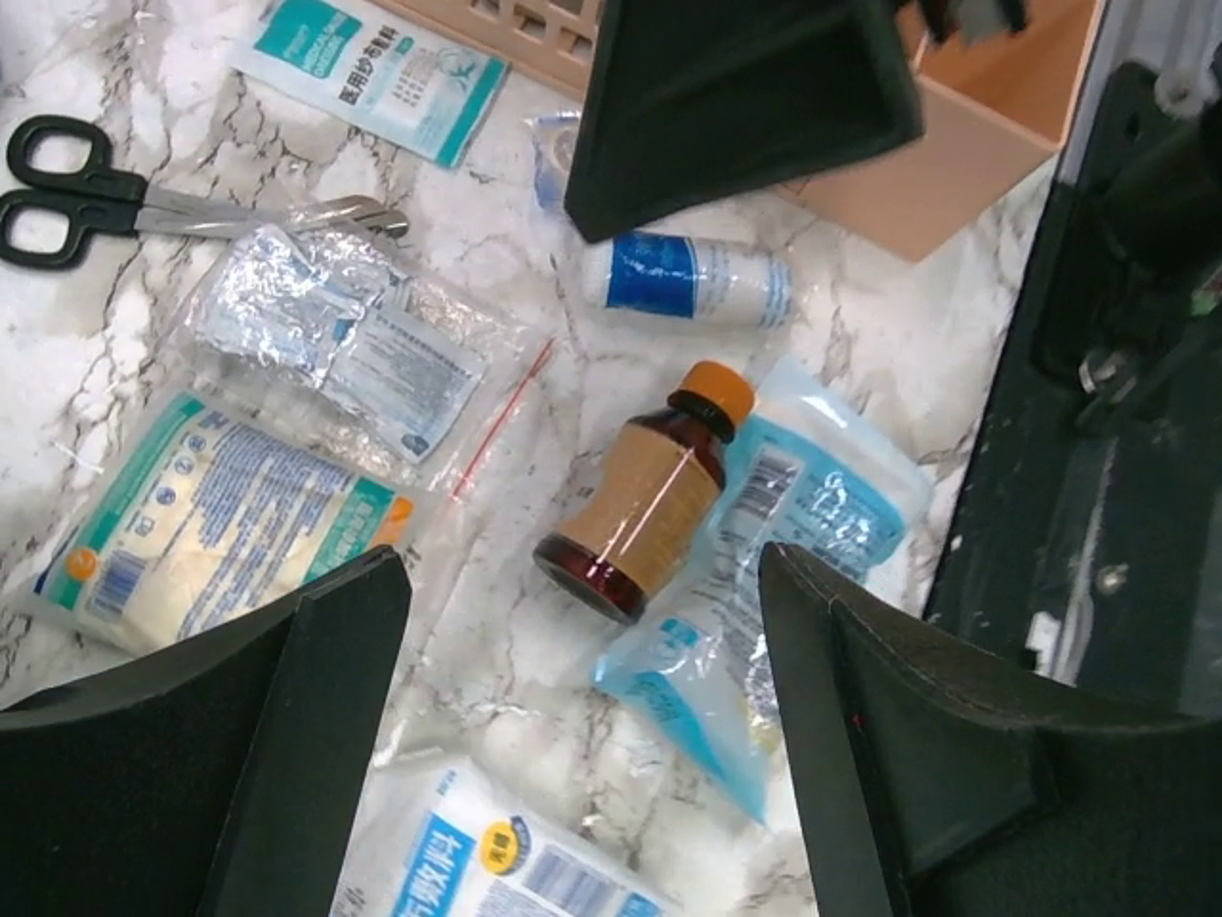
Planning a pinch grasp: is the white bottle at (732, 285) narrower than the 60 millimeters finger gap? Return JSON.
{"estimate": true}

What is the maximum extent of the white bottle at (732, 285) (millimetres)? Return JSON.
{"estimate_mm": 86}

Estimate depth: the white bottle at (732, 285). I need it in millimetres. Return JSON.
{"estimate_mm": 296}

Quick one: depth of the orange cap (millimetres)? Return JSON.
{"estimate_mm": 279}

